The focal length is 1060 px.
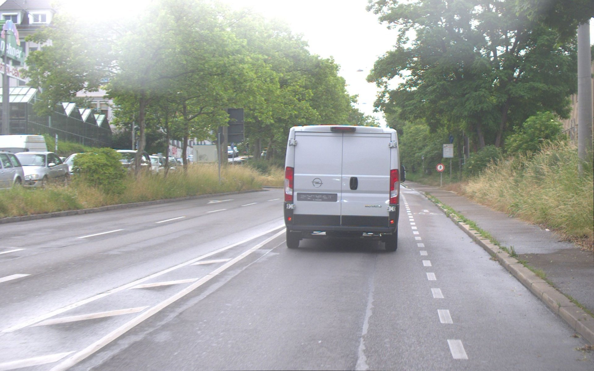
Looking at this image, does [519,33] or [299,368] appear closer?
[299,368]

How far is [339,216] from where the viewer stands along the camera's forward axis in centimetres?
1795

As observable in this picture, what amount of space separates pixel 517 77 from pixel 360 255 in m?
43.6

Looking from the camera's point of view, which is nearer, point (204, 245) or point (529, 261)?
point (529, 261)

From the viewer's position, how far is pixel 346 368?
7826 millimetres

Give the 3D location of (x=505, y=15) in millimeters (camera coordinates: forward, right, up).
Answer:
(55998, 11092, 8710)

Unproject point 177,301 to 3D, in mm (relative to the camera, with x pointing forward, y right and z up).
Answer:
(11393, -1262, -1282)

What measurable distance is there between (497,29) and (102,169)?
28.6m

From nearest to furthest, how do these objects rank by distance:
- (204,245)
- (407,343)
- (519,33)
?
(407,343) → (204,245) → (519,33)

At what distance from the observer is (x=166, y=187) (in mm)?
42393

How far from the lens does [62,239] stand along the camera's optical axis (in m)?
20.3

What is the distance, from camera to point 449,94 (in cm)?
5975

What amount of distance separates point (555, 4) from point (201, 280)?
821cm

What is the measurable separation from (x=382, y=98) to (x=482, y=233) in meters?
39.6

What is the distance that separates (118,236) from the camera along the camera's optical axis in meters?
21.2

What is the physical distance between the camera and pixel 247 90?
165 ft

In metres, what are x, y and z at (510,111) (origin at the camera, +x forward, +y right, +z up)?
(57.93, 11.78, 3.84)

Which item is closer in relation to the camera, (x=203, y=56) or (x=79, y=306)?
(x=79, y=306)

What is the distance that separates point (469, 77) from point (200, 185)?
1902 cm

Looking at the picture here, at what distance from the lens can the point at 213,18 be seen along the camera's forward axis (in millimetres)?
41971

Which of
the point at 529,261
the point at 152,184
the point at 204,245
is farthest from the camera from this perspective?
the point at 152,184

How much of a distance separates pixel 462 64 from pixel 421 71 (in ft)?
13.1

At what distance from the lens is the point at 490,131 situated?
191 ft
